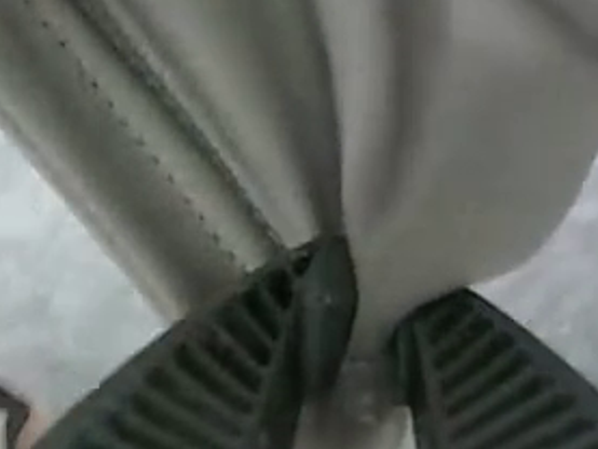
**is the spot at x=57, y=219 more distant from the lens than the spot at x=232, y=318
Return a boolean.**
True

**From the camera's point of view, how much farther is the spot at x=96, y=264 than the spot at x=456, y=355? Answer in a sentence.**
The distance from the camera to the spot at x=96, y=264 exceeds that to the spot at x=456, y=355 by 5.1 in.

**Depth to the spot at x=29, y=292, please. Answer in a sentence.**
From where the picture was taken, the spot at x=29, y=292 is about 9.8 in away.

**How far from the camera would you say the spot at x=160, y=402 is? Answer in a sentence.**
The range from the camera to the spot at x=160, y=402 is 4.0 in.

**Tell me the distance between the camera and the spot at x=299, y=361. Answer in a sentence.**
The camera is separated from the spot at x=299, y=361 by 4.7 in.

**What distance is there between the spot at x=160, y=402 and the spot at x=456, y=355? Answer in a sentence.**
The Euclidean distance from the spot at x=160, y=402 to the spot at x=456, y=355 measures 1.3 in.

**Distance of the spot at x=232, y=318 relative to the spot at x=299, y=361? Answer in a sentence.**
The real-world distance between the spot at x=299, y=361 and the spot at x=232, y=318 is approximately 0.4 in.

